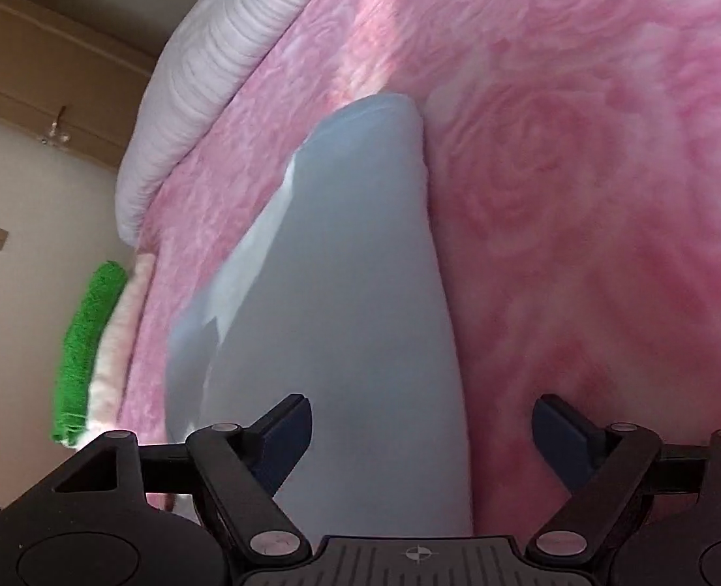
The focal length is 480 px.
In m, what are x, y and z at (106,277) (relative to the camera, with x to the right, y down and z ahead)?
(-0.438, -0.024, 0.759)

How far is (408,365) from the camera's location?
0.201 meters

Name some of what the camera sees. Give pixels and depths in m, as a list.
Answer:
- blanket [680,128]: 0.145 m
- wooden door [36,62]: 1.665 m

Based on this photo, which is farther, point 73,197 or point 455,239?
point 73,197

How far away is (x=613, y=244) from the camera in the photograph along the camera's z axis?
15.9 cm

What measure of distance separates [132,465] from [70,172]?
2158mm

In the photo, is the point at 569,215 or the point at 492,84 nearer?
the point at 569,215

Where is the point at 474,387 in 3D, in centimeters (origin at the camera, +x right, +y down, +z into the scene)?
(4.6, 3.8, 19.1)

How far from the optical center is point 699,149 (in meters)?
0.137

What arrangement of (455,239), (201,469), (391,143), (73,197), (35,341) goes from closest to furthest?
(201,469) → (455,239) → (391,143) → (35,341) → (73,197)

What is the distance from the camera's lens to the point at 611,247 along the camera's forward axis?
0.522 ft

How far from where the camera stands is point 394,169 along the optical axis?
265mm

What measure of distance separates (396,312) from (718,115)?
0.518 feet

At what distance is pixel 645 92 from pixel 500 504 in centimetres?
17.3

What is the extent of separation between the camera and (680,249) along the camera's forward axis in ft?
0.445

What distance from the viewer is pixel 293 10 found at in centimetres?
65.1

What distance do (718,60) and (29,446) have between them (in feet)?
6.052

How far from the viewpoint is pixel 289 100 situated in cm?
53.5
